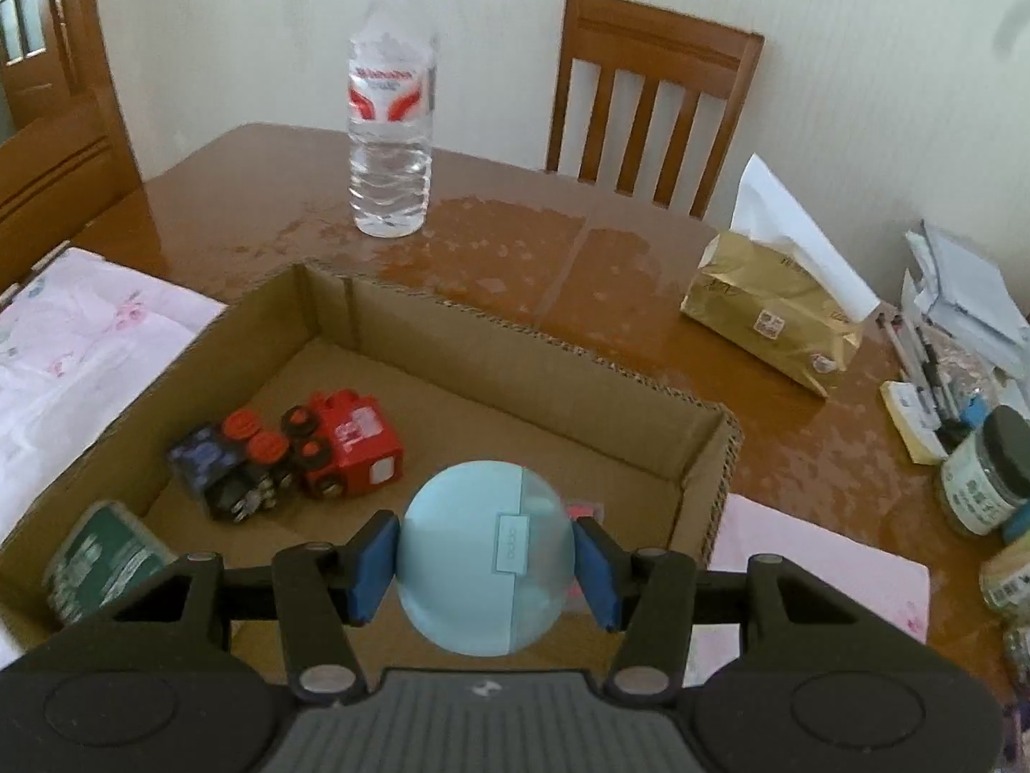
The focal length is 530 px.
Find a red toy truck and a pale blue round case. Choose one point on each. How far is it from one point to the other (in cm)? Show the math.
Red toy truck: pixel (354, 445), depth ≈ 23.6 cm
Pale blue round case: pixel (486, 555), depth ≈ 12.3 cm
Gap across the image ≈ 6.2 cm
Depth gap = 23.6 - 12.3 = 11.3 cm
Distance = √(gap across the image² + depth gap²) = √(6.2² + 11.3²) = 12.9 cm
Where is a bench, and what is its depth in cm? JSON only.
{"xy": [518, 248], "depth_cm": 40.6}
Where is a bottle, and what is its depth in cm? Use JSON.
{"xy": [390, 120], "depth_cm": 32.4}
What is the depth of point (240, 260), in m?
0.385
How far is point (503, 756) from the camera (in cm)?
4.4
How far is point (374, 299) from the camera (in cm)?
27.3
